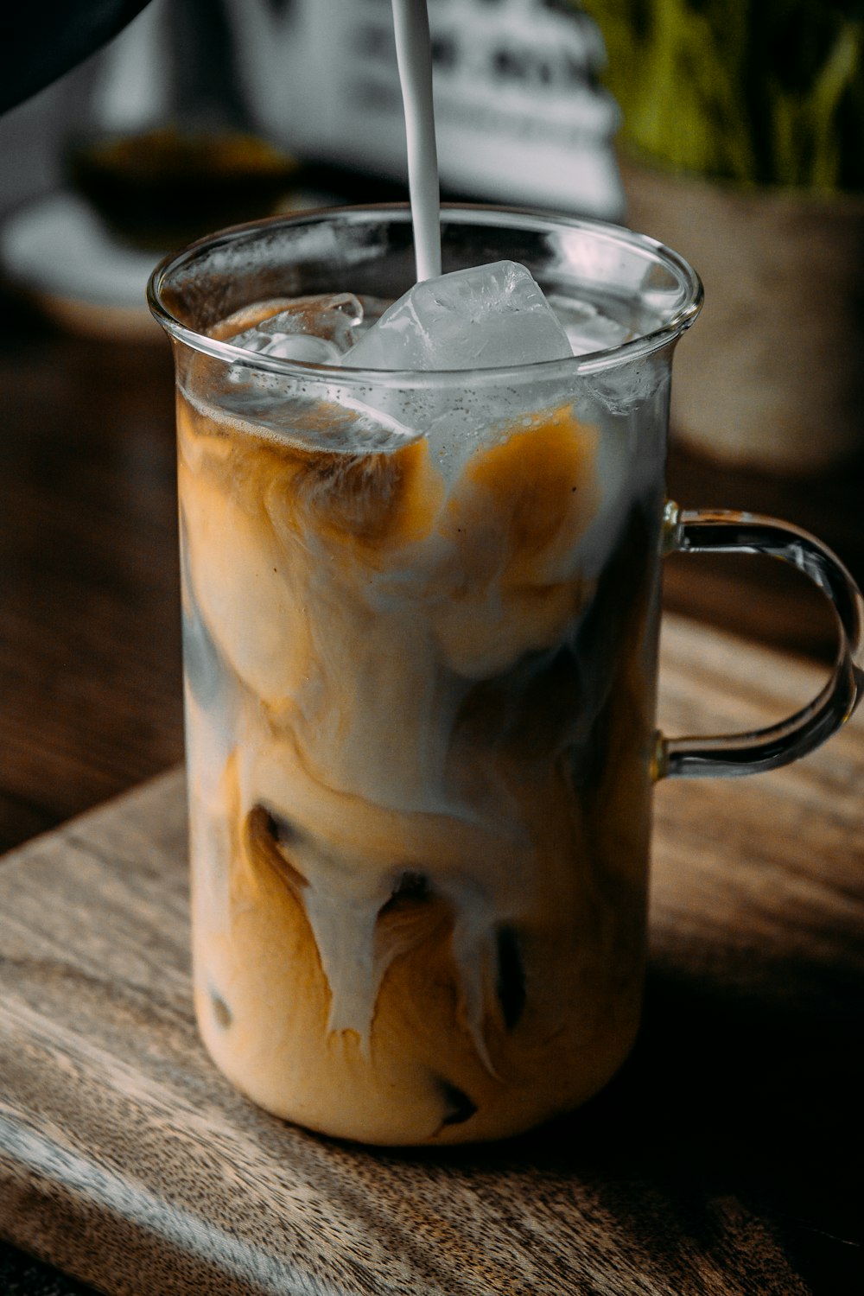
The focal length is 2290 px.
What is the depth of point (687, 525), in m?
0.381
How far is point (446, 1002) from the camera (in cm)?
37.0
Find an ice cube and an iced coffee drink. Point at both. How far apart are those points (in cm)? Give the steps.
Ice cube: at (464, 323), depth ≈ 34.6 cm
Iced coffee drink: at (419, 702), depth ≈ 35.0 cm
Gap in the image plane ≈ 5.8 cm
Depth gap = 35.0 − 34.6 = 0.4 cm
Distance = √(gap in the image plane² + depth gap²) = √(5.8² + 0.4²) = 5.8 cm
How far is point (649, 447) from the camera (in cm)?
35.7
